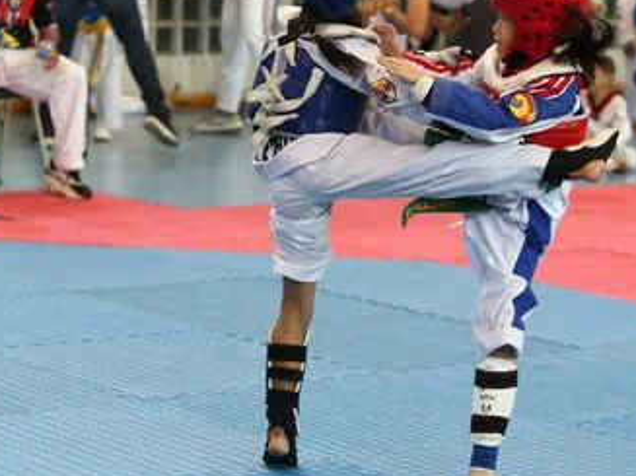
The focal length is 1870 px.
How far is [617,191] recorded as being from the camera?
11.1 m

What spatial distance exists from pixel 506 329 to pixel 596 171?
0.48m

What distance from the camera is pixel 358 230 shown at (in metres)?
9.56

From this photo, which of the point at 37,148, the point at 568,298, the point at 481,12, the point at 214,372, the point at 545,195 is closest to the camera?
the point at 545,195

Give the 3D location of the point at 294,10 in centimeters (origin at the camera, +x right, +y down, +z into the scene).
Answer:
(-7, -64, 522)

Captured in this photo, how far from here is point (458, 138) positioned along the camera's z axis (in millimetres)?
4847

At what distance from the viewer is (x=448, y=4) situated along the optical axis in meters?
9.99

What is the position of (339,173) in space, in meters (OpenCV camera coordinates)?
(0.06, -0.17, 4.97)

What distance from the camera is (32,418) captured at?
5.79 meters

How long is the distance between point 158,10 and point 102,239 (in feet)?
17.9

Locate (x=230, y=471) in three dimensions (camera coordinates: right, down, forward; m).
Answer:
(-0.24, 0.65, 5.23)

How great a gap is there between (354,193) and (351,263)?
365cm

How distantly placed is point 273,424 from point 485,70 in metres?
1.15

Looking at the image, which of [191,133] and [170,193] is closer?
[170,193]

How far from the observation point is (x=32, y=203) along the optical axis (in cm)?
1000

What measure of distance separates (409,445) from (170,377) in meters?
1.13

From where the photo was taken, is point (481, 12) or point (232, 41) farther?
point (232, 41)

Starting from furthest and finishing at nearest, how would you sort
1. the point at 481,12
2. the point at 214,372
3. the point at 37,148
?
1. the point at 37,148
2. the point at 481,12
3. the point at 214,372

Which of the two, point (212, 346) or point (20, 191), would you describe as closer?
point (212, 346)

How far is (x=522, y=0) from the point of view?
4850mm

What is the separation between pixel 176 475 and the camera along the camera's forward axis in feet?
17.0

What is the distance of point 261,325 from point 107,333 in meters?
0.60

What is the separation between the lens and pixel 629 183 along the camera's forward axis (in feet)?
37.4
